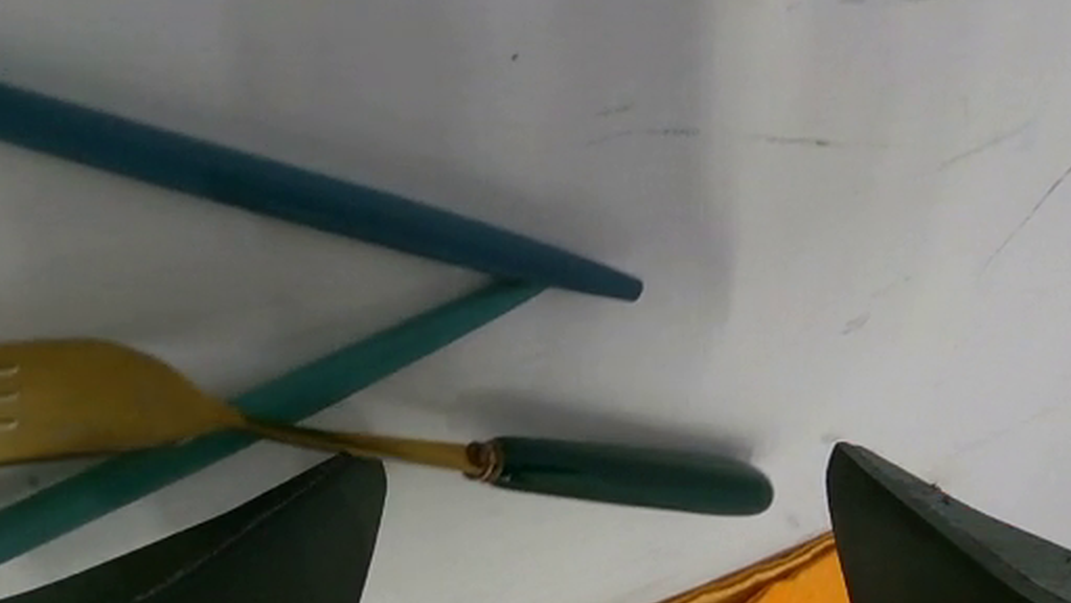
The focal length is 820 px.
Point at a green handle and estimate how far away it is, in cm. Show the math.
Position in the image: (599, 472)
Endpoints: (628, 503), (633, 449)
Size in pixels = sqrt((633 - 628)^2 + (503 - 449)^2) = 54 px
Real size: about 1.2 cm
Distance from the camera = focal length * real size / size in pixels = 820 * 1.2 / 54 = 18.2 cm
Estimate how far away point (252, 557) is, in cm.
9.9
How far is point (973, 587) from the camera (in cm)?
8.9
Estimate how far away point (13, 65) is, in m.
0.097
